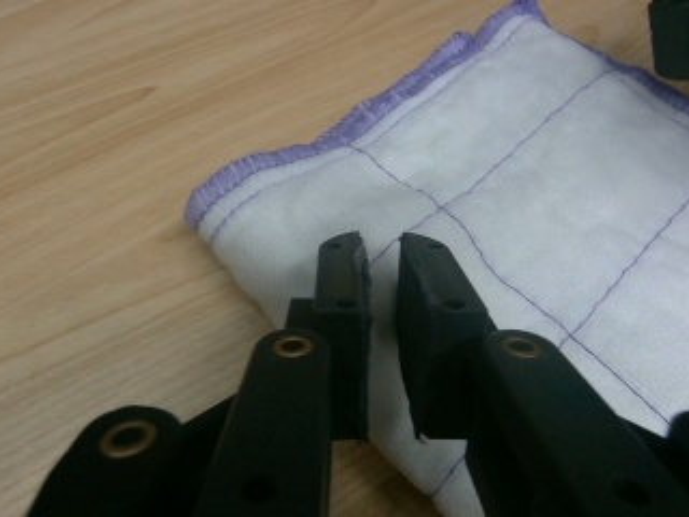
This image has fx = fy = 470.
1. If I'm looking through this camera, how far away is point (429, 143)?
About 13.8 cm from the camera.
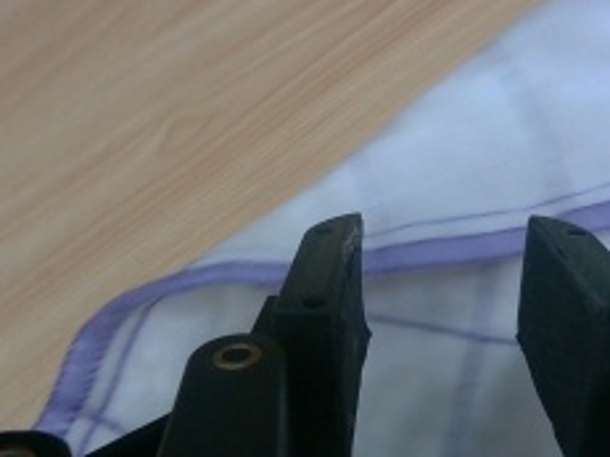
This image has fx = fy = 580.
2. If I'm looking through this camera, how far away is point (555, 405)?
About 8.1 cm from the camera.
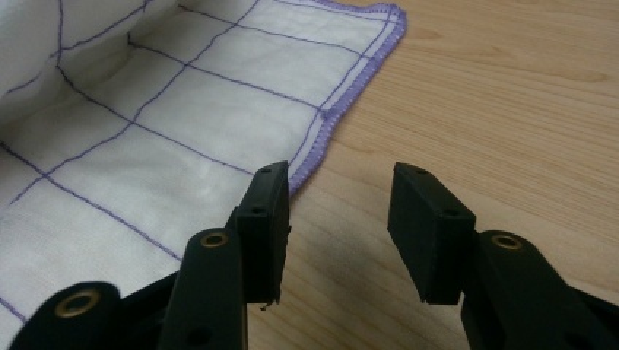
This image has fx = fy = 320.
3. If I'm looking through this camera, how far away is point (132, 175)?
About 14.4 cm from the camera.
